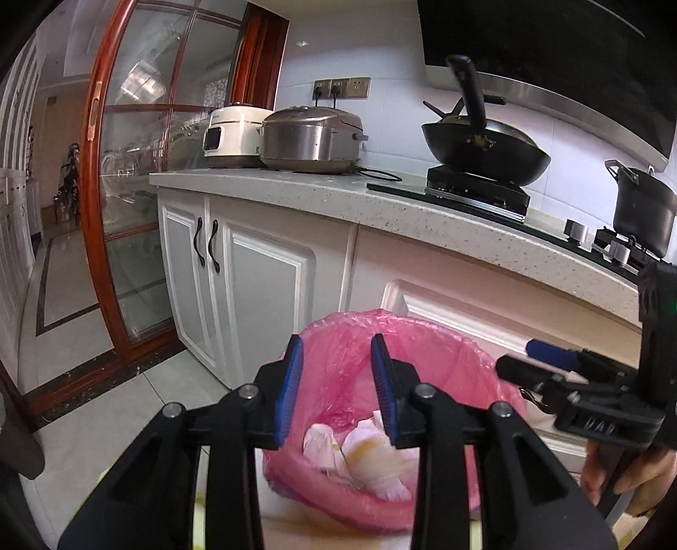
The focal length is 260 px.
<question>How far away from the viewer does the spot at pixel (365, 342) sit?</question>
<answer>Approx. 302 mm</answer>
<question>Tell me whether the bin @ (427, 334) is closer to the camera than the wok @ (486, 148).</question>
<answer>Yes</answer>
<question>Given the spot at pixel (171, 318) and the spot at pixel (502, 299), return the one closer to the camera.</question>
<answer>The spot at pixel (502, 299)</answer>
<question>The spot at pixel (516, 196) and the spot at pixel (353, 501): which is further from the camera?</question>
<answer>The spot at pixel (516, 196)</answer>
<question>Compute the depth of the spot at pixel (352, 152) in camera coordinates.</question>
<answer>Approx. 725 mm</answer>
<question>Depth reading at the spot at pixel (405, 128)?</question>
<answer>Approx. 773 mm</answer>
